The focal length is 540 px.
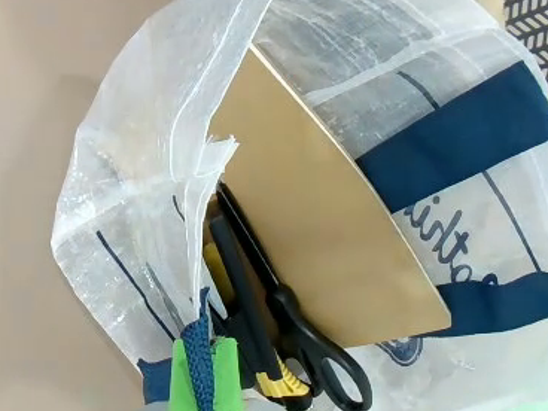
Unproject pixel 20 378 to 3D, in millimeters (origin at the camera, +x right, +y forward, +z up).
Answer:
(-163, 310, -112)

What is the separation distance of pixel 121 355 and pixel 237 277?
109 mm

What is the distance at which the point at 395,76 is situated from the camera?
22.4 centimetres

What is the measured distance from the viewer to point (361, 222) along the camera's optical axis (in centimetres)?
26.8

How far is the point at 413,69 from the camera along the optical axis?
21.7 centimetres

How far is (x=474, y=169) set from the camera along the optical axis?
241 mm

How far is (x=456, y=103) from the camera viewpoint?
0.223m

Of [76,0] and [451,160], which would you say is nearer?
[451,160]

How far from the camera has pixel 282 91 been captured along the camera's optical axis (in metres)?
0.241

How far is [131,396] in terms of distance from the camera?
346 mm

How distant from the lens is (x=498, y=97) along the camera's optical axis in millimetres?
209

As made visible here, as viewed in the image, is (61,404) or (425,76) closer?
(425,76)

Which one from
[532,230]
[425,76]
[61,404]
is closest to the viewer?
[425,76]

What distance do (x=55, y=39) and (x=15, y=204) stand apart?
11.8cm

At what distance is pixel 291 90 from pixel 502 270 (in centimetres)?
15.1

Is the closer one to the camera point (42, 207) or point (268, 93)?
point (268, 93)

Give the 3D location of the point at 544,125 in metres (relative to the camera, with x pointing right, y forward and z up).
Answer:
(0.114, 0.206, 0.034)

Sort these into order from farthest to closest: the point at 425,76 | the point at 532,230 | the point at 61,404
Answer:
the point at 61,404
the point at 532,230
the point at 425,76

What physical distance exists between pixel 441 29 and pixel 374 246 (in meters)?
0.119

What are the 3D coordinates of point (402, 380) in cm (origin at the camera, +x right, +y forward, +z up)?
(9.8, 38.1, -12.9)

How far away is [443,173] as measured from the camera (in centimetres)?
25.3

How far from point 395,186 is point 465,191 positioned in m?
0.037

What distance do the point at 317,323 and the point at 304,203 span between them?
9.2 cm
